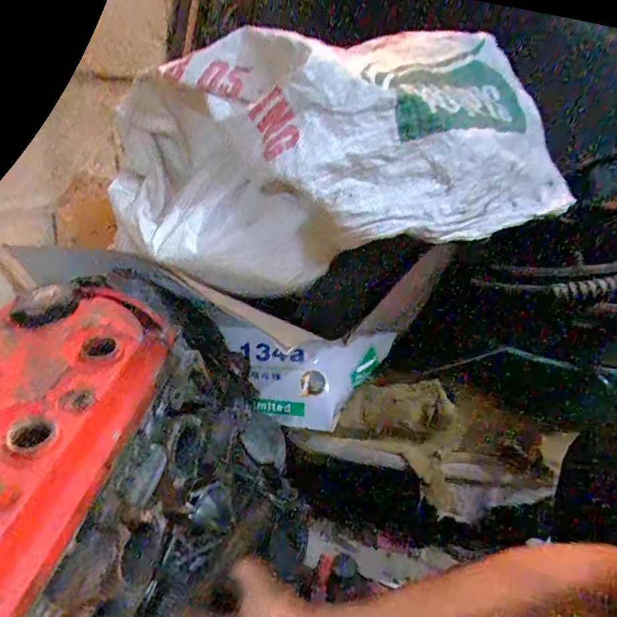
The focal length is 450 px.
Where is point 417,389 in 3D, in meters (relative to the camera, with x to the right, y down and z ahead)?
(0.166, 0.124, 0.681)

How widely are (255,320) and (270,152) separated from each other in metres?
0.252

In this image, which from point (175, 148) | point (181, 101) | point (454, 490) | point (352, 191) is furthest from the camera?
point (454, 490)

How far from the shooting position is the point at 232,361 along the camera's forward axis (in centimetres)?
64.3

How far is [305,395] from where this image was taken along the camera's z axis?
0.655 m

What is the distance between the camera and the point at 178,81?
0.503m

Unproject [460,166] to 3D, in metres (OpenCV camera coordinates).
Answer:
(0.156, -0.146, 0.460)

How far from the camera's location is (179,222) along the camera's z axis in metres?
0.510

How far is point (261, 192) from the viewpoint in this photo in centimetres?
46.3

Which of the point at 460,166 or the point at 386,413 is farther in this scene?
the point at 386,413

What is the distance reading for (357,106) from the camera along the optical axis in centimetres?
41.2

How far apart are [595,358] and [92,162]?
83.5cm

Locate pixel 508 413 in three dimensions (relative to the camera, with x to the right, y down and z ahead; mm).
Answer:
(301, 158, 672)

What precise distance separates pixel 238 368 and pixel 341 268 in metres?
0.225

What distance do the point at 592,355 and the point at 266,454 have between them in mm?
459

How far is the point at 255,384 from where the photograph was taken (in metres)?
0.648

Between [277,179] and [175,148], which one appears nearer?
[277,179]

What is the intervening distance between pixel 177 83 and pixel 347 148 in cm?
22.9

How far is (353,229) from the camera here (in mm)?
465

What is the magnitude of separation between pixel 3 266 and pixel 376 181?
0.481m

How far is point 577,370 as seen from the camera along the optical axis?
1.988 feet

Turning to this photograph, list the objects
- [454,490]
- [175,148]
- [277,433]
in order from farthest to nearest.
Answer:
[454,490] > [277,433] > [175,148]
